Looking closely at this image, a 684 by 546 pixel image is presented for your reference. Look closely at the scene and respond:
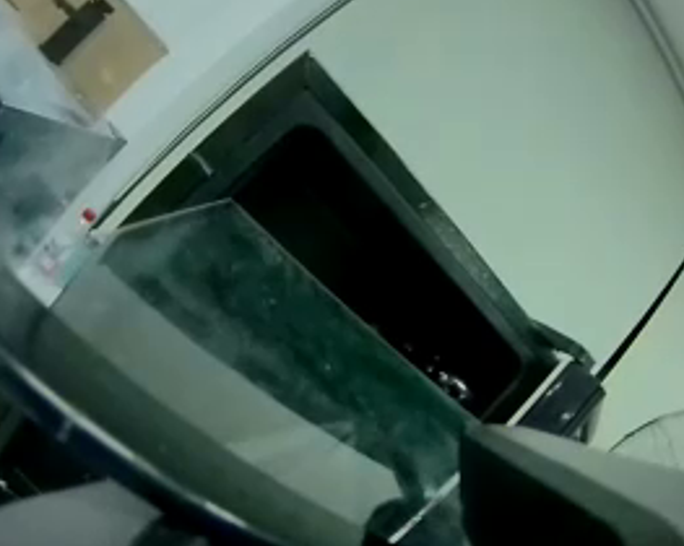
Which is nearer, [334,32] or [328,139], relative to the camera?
[328,139]

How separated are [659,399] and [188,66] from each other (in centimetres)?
232.4

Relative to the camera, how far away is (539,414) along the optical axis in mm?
324

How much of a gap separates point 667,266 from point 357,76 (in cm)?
154.3

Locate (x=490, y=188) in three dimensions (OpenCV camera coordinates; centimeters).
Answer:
(47.2, -27.0, 117.6)

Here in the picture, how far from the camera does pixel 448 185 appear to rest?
3.777 ft

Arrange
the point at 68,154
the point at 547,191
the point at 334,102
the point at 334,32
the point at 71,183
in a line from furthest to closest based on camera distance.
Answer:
1. the point at 547,191
2. the point at 334,32
3. the point at 71,183
4. the point at 68,154
5. the point at 334,102

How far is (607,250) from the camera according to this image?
4.294 ft

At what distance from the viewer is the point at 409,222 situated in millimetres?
299

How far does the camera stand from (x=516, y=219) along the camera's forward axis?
3.982 feet

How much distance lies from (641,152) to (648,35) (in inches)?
20.76

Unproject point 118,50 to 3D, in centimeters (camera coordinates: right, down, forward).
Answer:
(-49.8, -46.5, 72.9)

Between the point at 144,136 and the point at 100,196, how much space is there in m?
0.21

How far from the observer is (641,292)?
1.39 metres

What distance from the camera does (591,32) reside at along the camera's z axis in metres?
1.12

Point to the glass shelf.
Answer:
(256,321)

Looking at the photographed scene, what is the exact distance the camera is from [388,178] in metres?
0.29

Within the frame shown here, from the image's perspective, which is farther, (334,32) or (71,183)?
(334,32)
